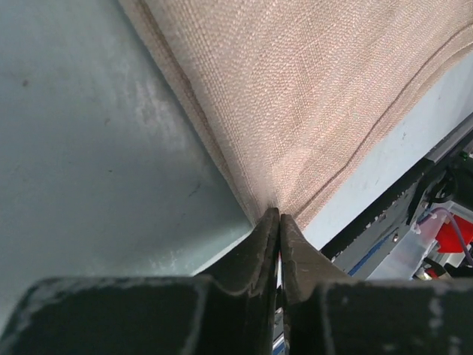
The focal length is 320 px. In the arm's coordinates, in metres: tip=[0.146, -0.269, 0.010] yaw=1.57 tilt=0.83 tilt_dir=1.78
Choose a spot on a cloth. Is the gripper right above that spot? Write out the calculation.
Cloth: pixel (298, 75)
Spot straight below the gripper: (269, 215)
Gap right in the picture ≈ 0.012 m
Gap up in the picture ≈ 0.066 m
Picture right, in the arm's axes = (cos(yaw), sin(yaw)) = (cos(1.57), sin(1.57)) = (0.001, 1.000)
Picture up, in the arm's axes = (-sin(yaw), cos(yaw)) = (-1.000, 0.001)
Move = gap right · picture right + gap up · picture up = 0.012 · (0.001, 1.000) + 0.066 · (-1.000, 0.001) = (-0.066, 0.012) m
Goal = tip + move = (0.146, -0.269) + (-0.066, 0.012) = (0.080, -0.257) m
Length of the move = √((-0.066)² + 0.012²) = 0.067 m
Lined up (within 0.02 m)? 0.067 ≥ 0.02, so no
